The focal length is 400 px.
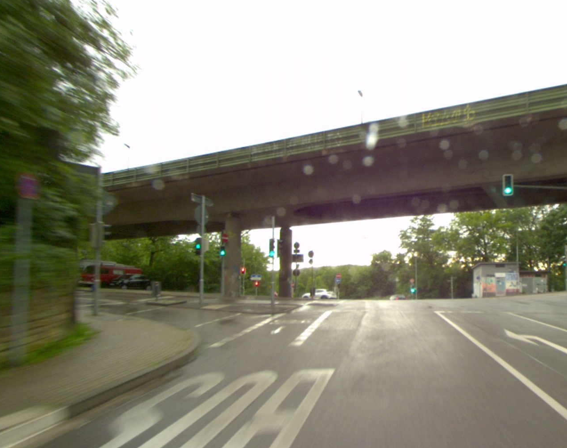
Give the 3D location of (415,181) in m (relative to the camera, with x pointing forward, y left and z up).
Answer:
(20.31, -6.92, 2.24)

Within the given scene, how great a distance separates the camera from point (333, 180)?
77.2 ft

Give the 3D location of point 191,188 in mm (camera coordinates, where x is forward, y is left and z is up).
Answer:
(29386, 5398, 2156)

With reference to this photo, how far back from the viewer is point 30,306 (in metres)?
7.83

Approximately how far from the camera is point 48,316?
8429 mm

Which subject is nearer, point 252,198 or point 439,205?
point 439,205

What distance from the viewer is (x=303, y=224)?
103ft

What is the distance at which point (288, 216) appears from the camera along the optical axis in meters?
28.4

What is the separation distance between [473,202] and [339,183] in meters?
8.68

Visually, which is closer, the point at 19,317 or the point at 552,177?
the point at 19,317

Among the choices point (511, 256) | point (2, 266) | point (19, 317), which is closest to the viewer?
point (2, 266)

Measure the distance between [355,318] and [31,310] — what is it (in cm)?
954

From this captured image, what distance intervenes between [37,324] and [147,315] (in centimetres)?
981

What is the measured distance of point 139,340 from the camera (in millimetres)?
10506

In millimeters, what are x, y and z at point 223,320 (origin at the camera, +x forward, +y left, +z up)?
(15562, 1987, -3557)

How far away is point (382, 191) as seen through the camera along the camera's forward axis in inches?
802

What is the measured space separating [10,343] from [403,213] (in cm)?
2304

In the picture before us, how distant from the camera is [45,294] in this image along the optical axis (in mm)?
8260

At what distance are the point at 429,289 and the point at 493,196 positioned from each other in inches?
2087

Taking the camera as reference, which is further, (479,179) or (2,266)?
(479,179)

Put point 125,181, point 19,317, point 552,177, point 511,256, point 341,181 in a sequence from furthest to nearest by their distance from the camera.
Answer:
point 511,256
point 125,181
point 341,181
point 552,177
point 19,317

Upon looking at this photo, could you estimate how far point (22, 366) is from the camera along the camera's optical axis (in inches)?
298

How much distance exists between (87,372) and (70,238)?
3.56 meters
